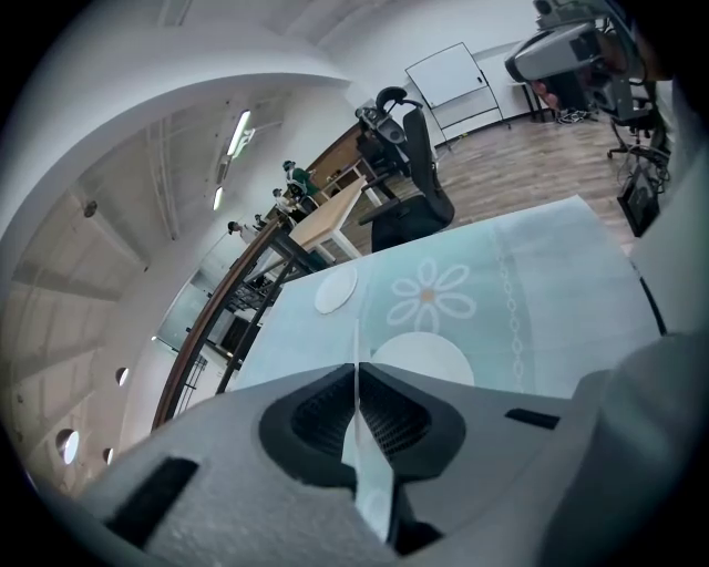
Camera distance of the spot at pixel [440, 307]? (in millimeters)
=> Around 234 millimeters.
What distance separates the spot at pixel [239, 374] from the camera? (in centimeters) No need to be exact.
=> I'd estimate 52 centimeters.
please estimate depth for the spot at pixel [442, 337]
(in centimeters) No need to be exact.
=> 20 centimeters from the camera.
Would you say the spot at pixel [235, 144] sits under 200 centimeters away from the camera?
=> no
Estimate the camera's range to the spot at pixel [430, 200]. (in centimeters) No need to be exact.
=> Looks like 82 centimeters.
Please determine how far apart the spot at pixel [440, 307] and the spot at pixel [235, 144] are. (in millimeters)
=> The distance is about 4430 millimeters.
